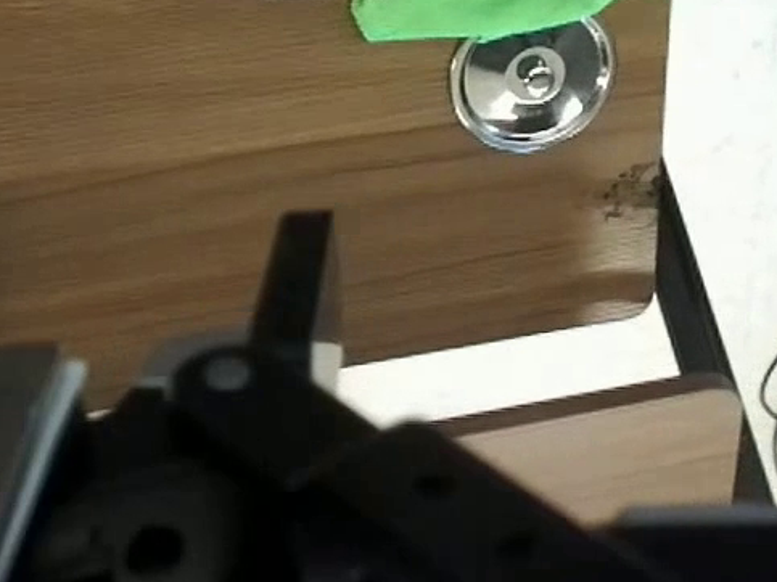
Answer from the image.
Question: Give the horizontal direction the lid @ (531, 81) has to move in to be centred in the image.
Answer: left

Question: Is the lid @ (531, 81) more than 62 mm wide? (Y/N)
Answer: Y

